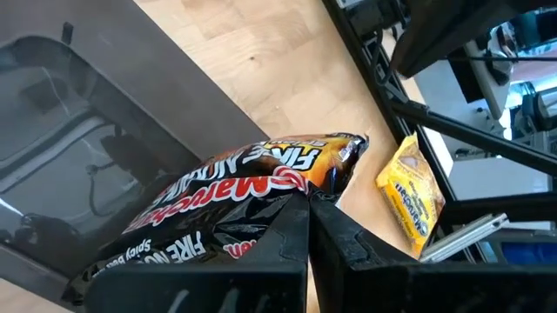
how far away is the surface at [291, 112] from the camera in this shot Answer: Around 13.1 inches.
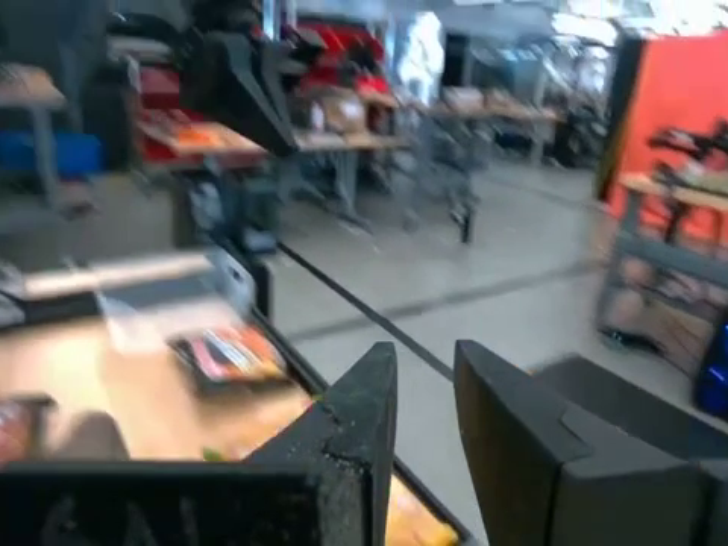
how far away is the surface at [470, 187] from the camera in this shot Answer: Around 176.6 inches.
